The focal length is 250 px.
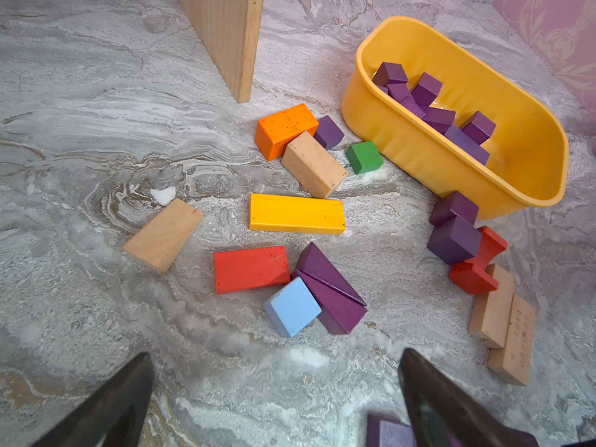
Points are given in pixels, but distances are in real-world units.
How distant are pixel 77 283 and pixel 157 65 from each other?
227 mm

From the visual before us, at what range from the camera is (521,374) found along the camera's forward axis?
239 millimetres

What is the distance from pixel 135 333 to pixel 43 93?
0.232 meters

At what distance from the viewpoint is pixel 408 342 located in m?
0.234

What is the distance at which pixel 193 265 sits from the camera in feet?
0.664

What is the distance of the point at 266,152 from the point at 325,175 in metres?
0.065

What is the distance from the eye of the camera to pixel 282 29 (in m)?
0.350

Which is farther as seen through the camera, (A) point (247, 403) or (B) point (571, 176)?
(B) point (571, 176)

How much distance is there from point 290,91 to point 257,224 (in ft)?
0.593

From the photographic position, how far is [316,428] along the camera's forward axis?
7.41 inches

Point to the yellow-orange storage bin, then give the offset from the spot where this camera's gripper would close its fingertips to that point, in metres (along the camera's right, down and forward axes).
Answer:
(405,147), offset (0.122, -0.125, 0.182)

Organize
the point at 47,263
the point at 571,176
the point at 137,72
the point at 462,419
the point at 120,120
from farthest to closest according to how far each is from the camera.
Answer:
1. the point at 571,176
2. the point at 137,72
3. the point at 120,120
4. the point at 47,263
5. the point at 462,419

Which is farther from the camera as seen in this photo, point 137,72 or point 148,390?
point 137,72

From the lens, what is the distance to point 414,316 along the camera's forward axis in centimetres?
24.5

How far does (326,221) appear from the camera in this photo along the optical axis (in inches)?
9.36

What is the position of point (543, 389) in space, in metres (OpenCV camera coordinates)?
(0.227, 0.145, 0.256)

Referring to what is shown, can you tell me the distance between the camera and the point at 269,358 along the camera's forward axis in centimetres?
19.5

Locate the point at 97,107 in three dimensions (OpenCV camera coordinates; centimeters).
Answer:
(-19.6, -10.6, 22.7)
